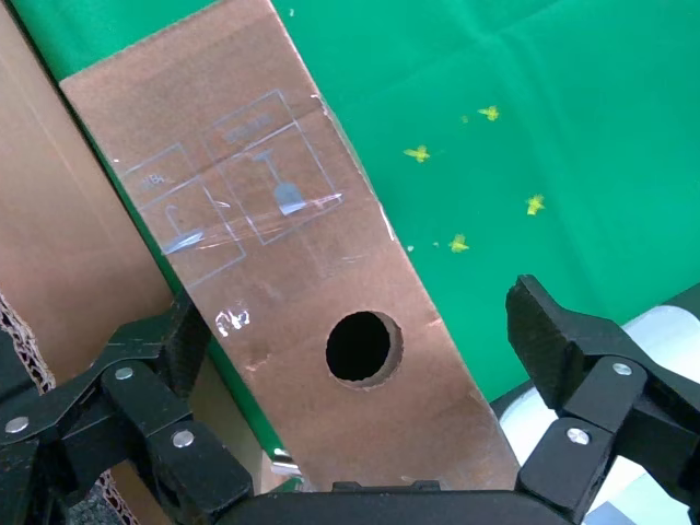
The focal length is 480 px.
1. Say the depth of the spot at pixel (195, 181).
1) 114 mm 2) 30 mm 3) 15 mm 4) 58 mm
1) 114 mm
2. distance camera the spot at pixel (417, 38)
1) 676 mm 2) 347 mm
2) 347 mm
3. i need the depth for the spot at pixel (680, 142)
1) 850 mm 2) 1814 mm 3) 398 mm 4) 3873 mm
3) 398 mm
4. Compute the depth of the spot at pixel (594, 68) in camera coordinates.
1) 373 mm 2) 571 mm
1) 373 mm
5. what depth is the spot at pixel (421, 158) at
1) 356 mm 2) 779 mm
1) 356 mm
